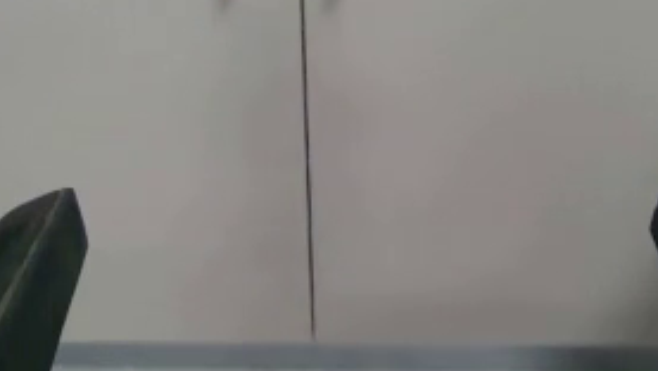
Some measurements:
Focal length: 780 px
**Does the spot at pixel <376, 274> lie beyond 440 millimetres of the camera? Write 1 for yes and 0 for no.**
1

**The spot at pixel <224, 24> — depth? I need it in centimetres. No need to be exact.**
That's 66 centimetres.

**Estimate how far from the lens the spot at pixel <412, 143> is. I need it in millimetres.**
Around 742 millimetres.

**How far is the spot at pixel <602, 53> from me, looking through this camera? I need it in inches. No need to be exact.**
I'd say 27 inches.

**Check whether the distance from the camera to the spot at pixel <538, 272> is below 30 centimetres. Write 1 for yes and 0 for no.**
0

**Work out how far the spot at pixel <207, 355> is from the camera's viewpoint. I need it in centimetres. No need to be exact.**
Around 102 centimetres.

